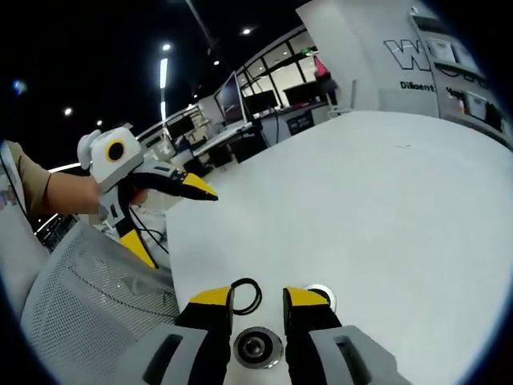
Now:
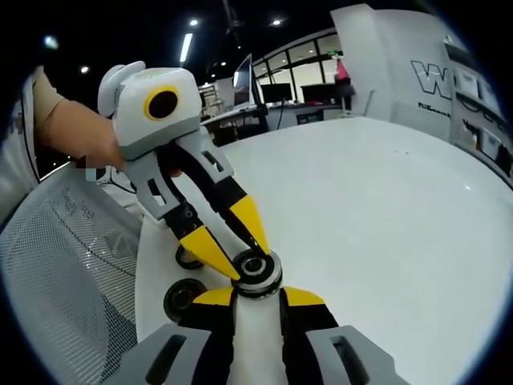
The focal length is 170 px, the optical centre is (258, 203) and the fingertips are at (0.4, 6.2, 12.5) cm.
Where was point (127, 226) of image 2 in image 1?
[145, 273]
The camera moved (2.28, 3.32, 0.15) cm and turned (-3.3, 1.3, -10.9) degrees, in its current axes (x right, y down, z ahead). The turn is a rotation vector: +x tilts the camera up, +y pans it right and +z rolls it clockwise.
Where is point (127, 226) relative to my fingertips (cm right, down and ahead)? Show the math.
Match in image 1: (145, 273)
Lens distortion: too large to triangulate
Depth ≈ 23.7 cm
Right of the camera ≈ -23.6 cm
Down from the camera ≈ 4.1 cm
From the fingertips = (right, down, depth) - fingertips = (-23.6, 4.1, 23.7) - (0.4, 6.2, 12.5) = (-24.0, -2.1, 11.2) cm
Between the fingers? no
